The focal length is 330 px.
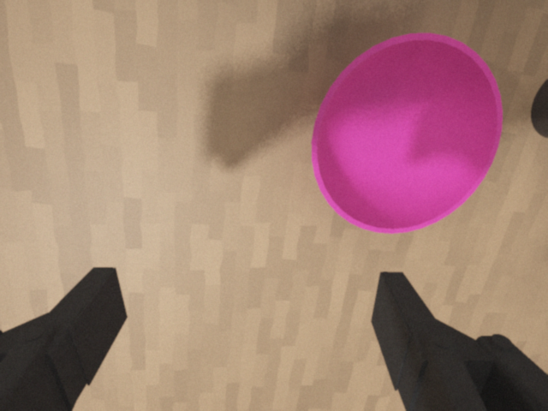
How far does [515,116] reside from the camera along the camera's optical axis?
8.07 inches

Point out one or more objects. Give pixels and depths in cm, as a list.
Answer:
- bowl (407, 133): 19.7 cm

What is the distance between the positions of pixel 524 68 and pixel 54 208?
29.0cm

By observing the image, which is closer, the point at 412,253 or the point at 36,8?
the point at 36,8

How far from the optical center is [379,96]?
187 mm

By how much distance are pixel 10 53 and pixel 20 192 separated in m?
0.073

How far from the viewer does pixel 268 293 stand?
9.07 inches

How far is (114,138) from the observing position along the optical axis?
18.3 cm

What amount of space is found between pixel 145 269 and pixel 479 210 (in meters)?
0.228

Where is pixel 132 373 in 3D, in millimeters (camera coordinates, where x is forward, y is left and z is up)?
(241, 104, -124)

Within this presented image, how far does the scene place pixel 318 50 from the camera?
0.587 feet

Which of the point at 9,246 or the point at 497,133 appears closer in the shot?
the point at 497,133

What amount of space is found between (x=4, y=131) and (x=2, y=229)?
5.9cm

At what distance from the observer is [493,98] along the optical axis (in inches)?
6.64

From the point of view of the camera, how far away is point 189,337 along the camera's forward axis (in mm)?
236

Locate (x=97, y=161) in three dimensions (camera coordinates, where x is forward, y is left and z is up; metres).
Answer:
(0.186, 0.100, 0.025)

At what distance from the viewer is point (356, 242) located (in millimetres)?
224

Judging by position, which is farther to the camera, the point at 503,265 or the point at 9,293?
the point at 503,265
